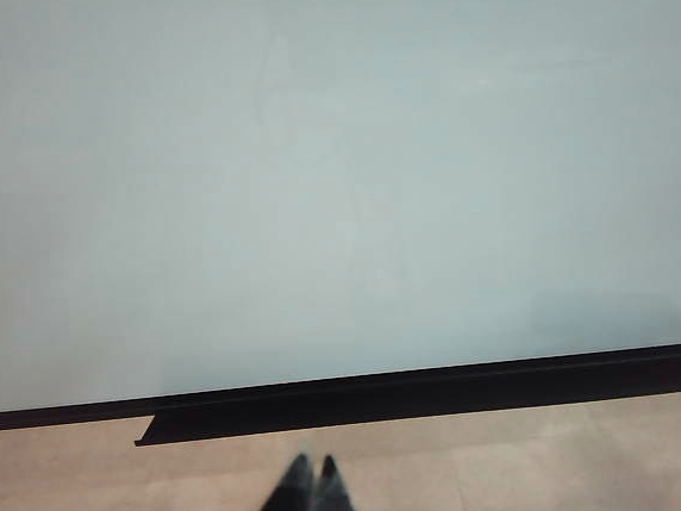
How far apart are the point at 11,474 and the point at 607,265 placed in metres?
0.621

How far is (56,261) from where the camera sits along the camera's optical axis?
53.5 centimetres

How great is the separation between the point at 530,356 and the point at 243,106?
1.264 ft

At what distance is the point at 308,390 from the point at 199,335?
129 millimetres

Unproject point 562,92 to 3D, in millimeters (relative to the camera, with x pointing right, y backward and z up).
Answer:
(185, -447, 136)

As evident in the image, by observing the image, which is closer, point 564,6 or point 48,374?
point 564,6

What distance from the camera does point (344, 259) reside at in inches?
20.64

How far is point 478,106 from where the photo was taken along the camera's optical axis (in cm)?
45.4

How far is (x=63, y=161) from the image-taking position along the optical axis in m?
0.486

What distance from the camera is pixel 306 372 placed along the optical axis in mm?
591

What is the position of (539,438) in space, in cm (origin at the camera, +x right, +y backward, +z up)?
(17.9, -47.8, -16.5)

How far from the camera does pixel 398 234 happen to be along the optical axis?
511mm

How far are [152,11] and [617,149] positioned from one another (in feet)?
1.314

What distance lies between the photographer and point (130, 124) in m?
0.468

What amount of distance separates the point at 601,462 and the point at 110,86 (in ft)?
1.687

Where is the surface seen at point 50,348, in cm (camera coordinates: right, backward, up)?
(-30.3, -58.3, -9.7)

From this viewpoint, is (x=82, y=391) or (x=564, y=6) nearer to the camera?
(x=564, y=6)

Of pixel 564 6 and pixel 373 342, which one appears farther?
pixel 373 342

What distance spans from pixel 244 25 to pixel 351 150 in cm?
12.9

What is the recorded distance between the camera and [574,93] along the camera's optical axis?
0.447 meters

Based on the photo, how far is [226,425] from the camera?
55.5 cm
